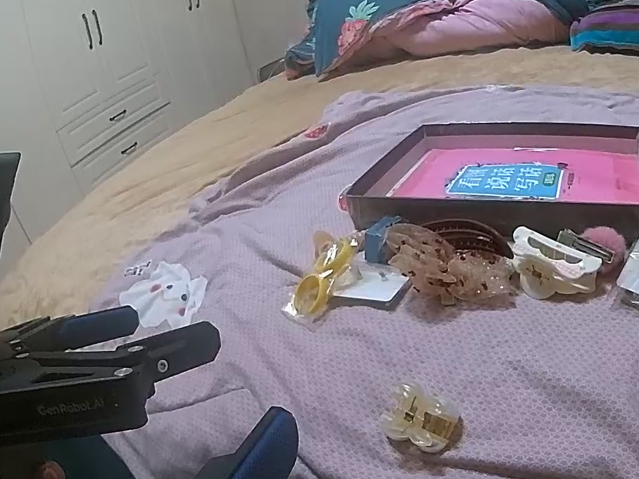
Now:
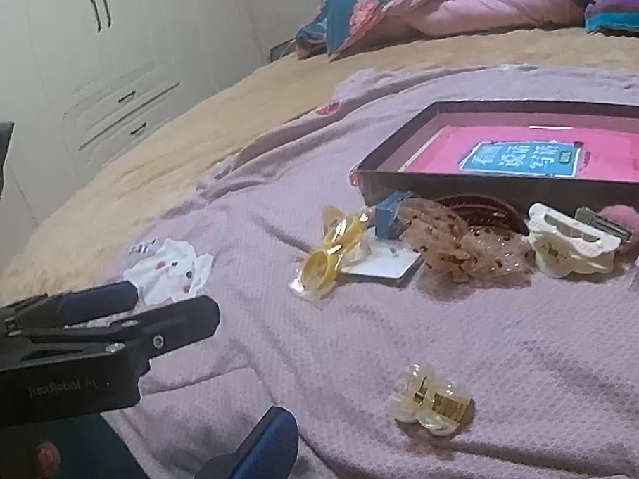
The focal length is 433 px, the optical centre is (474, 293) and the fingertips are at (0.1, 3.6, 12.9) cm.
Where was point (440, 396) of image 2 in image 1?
[429, 415]
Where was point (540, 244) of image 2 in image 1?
[524, 266]
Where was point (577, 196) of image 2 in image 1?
[560, 219]
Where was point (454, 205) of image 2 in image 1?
[440, 229]
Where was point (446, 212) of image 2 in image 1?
[433, 236]
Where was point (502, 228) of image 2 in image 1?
[487, 251]
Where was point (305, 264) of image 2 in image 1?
[297, 288]
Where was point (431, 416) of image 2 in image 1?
[421, 434]
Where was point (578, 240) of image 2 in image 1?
[561, 262]
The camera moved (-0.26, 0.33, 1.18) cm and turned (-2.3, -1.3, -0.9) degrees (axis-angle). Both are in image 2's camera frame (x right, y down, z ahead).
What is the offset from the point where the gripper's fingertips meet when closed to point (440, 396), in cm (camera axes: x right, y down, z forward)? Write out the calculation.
In image 1: (429, 415)
Lens distortion: small
With the camera's turn undone = (429, 415) rotated by (2.3, 1.3, 0.9) degrees = (438, 396)
Shift in x = 438 - 440 = -2 px, too small to triangulate
Depth by eye ~ 23.8 cm
Right of the camera = (x - centre x) * depth / focal length = (440 - 474) * 23.8 / 433 = -1.9 cm
Down from the camera = (y - centre y) * depth / focal length = (396 - 293) * 23.8 / 433 = 5.7 cm
From the fingertips = (right, down, depth) - fingertips = (-1.9, 5.7, 23.8) - (0.1, 3.6, 12.9) = (-2.0, 2.1, 10.9) cm
Between the fingers? no
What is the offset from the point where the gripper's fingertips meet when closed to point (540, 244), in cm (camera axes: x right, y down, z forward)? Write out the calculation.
In image 1: (524, 266)
Lens distortion: small
With the camera's turn undone = (524, 266) rotated by (2.3, 1.3, 0.9) degrees = (535, 249)
Shift in x = 535 - 540 = -5 px, too small to triangulate
Depth by eye ~ 31.3 cm
Right of the camera = (x - centre x) * depth / focal length = (540 - 474) * 31.3 / 433 = 4.8 cm
Down from the camera = (y - centre y) * depth / focal length = (244 - 293) * 31.3 / 433 = -3.5 cm
From the fingertips = (right, down, depth) - fingertips = (4.8, -3.5, 31.3) - (0.1, 3.6, 12.9) = (4.7, -7.1, 18.4) cm
Between the fingers? no
